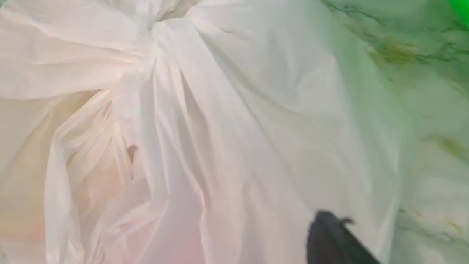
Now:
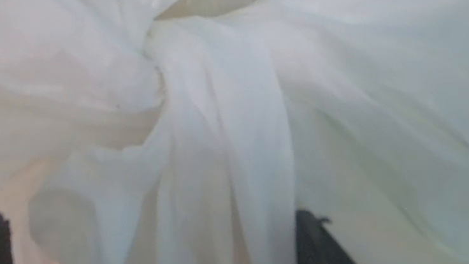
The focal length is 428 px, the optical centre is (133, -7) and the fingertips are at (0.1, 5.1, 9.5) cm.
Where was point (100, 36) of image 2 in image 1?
[128, 23]
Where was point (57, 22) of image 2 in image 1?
[112, 21]
